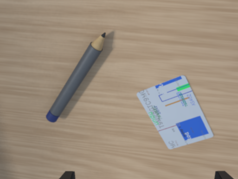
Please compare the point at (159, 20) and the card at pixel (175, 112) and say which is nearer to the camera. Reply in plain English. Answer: Comparing the point at (159, 20) with the card at pixel (175, 112), the nearer to the camera is the point at (159, 20).
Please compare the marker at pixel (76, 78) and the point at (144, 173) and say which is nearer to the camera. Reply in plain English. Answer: Comparing the marker at pixel (76, 78) with the point at (144, 173), the nearer to the camera is the marker at pixel (76, 78).
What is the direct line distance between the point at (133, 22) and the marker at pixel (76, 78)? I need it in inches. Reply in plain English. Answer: The distance of the point at (133, 22) from the marker at pixel (76, 78) is about 3 inches.
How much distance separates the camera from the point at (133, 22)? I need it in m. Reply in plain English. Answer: The camera sees the point at (133, 22) at a depth of 0.26 meters.
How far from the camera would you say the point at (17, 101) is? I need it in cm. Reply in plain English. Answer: Looking through the camera, the point at (17, 101) is about 33 centimeters away.
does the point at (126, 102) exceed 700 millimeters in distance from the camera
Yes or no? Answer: no
